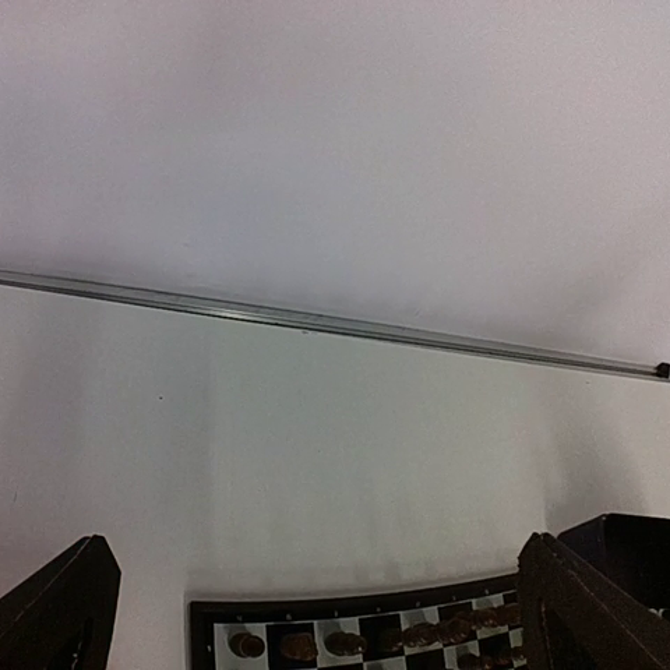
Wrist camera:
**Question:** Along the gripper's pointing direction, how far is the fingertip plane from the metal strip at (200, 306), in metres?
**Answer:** 0.32 metres

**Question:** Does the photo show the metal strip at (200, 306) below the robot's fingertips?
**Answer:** No

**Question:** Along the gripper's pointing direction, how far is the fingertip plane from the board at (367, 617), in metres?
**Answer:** 0.11 metres

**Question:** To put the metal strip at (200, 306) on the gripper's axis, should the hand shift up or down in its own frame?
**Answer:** Down

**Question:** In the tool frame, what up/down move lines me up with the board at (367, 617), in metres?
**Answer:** Down 0.21 metres

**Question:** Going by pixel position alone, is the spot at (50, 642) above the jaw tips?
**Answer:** No

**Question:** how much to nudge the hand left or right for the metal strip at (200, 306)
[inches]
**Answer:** Left 4 inches

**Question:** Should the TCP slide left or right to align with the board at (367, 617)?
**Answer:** Right

